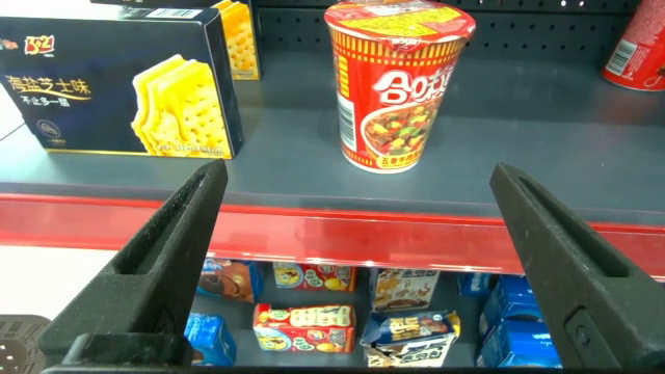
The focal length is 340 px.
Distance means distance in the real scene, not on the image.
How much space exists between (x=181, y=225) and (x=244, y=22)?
0.29m

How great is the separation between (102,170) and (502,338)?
0.51 m

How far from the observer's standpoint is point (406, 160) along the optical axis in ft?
0.82

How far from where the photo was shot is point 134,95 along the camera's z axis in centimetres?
23.3

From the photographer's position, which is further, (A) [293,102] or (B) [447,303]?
(B) [447,303]

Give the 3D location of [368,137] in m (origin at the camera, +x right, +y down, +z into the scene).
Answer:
(0.025, -0.038, 0.234)

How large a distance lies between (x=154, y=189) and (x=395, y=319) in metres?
0.33

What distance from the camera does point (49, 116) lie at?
0.812ft

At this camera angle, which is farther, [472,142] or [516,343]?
[516,343]

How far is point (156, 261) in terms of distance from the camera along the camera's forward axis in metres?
0.08

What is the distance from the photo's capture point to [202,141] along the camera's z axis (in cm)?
25.6

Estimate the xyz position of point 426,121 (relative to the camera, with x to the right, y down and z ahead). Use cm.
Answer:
(6.4, -4.8, 23.0)

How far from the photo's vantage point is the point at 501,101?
0.34 metres

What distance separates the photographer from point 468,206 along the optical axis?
225 mm

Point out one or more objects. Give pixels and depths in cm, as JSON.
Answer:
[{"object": "cracker box", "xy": [114, 88], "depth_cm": 23.0}, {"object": "noodle cup", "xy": [400, 84], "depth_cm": 20.1}, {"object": "red edge strip", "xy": [333, 234], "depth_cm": 23.3}]

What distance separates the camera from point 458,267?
9.28 inches

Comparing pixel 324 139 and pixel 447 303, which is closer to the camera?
pixel 324 139
